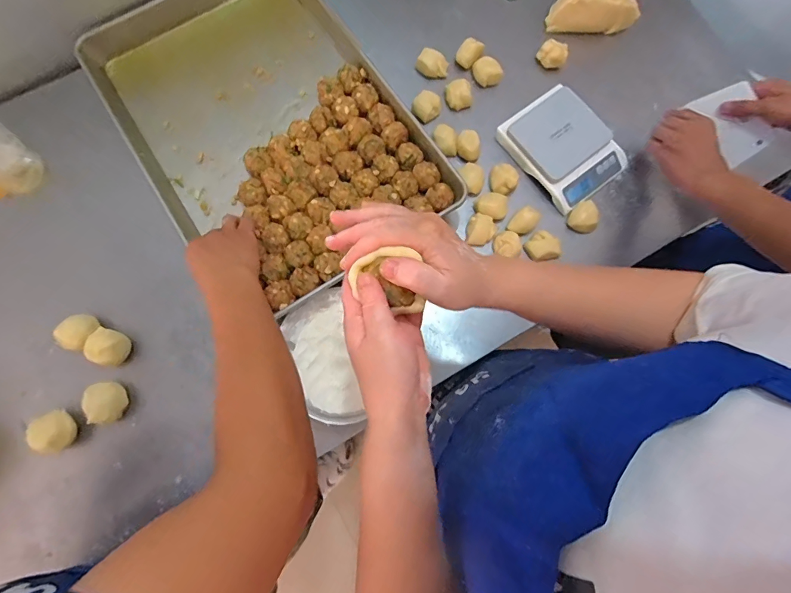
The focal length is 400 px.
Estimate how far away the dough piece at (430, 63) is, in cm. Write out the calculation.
Edge pixels: (415, 63), (448, 63)
Actual size: about 5.9 cm
Size in pixels = 448 - 415 = 33 px
Depth = focal length * actual size / size in pixels = 400 * 5.9 / 33 = 71.5 cm
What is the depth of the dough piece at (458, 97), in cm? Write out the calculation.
Edge pixels: (458, 78), (458, 111)
Actual size: about 5.7 cm
Size in pixels = 111 - 78 = 33 px
Depth = focal length * actual size / size in pixels = 400 * 5.7 / 33 = 69.1 cm
